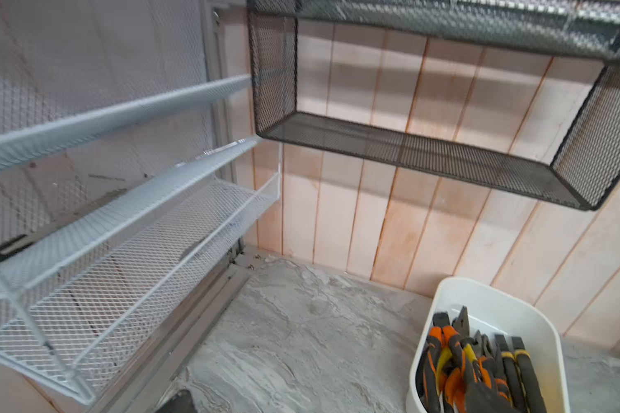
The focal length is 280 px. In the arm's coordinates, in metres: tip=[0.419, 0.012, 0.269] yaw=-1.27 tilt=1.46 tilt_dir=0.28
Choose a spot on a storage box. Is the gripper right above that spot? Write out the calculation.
Storage box: pixel (513, 305)
Where the gripper would land: below the picture
Gap right in the picture ≈ 0.296 m
Gap up in the picture ≈ 0.245 m
Picture right, in the arm's axes = (cos(yaw), sin(yaw)) = (cos(-1.27), sin(-1.27)) = (0.296, -0.955)
Picture up, in the arm's axes = (-sin(yaw), cos(yaw)) = (0.955, 0.296)
Move = gap right × picture right + gap up × picture up = 0.296 × (0.296, -0.955) + 0.245 × (0.955, 0.296) = (0.322, -0.210) m
Target = tip + move = (0.419, 0.012) + (0.322, -0.210) = (0.741, -0.198) m
Distance to move = √(0.322² + (-0.210)²) = 0.384 m
Lined up (within 0.02 m)? 0.384 ≥ 0.02, so no
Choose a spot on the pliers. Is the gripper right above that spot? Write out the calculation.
Pliers: pixel (452, 364)
Where the gripper would land: below the picture
Gap right in the picture ≈ 0.174 m
Gap up in the picture ≈ 0.158 m
Picture right, in the arm's axes = (cos(yaw), sin(yaw)) = (cos(-1.27), sin(-1.27)) = (0.296, -0.955)
Picture up, in the arm's axes = (-sin(yaw), cos(yaw)) = (0.955, 0.296)
Move = gap right × picture right + gap up × picture up = 0.174 × (0.296, -0.955) + 0.158 × (0.955, 0.296) = (0.202, -0.119) m
Target = tip + move = (0.419, 0.012) + (0.202, -0.119) = (0.621, -0.107) m
Distance to move = √(0.202² + (-0.119)²) = 0.234 m
Lined up (within 0.02 m)? 0.234 ≥ 0.02, so no
